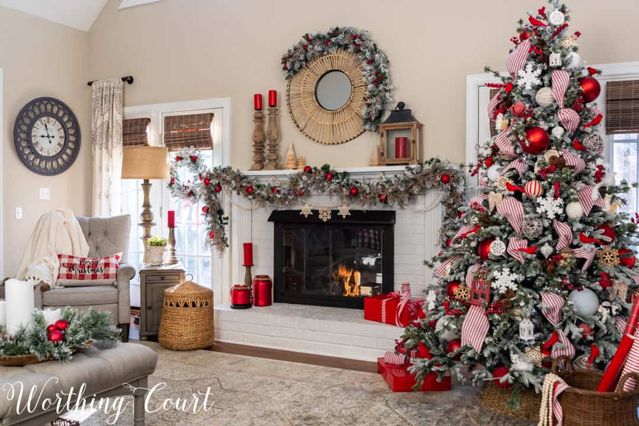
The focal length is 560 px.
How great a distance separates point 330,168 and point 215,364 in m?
1.76

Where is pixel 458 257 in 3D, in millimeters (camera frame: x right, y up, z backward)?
(804, -256, -3254)

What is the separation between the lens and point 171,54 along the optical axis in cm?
535

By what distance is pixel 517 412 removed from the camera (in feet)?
9.59

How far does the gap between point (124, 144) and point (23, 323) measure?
341 cm

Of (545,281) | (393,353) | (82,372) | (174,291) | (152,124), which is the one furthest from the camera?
(152,124)

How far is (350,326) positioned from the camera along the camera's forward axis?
13.4 ft

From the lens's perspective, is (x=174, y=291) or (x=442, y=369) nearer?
(x=442, y=369)

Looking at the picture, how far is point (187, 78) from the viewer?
5281 millimetres

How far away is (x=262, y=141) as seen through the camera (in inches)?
191

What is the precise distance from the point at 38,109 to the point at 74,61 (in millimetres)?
677

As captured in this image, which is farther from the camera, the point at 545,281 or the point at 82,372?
the point at 545,281

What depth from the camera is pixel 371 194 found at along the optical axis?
14.1 ft

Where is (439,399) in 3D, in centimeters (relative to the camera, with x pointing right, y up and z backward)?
(67, -105, -316)

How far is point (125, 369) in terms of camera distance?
8.25 ft

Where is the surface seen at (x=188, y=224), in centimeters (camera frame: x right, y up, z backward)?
(-125, -11, -535)

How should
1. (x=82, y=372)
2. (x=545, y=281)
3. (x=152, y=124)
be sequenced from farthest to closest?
(x=152, y=124) → (x=545, y=281) → (x=82, y=372)

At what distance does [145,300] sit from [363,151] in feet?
7.00

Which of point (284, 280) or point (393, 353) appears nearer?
point (393, 353)

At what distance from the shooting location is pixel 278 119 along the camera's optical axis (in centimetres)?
489

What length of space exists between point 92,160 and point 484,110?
12.9 feet

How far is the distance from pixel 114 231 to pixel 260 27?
2.21 meters

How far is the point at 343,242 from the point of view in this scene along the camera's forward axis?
4.56m
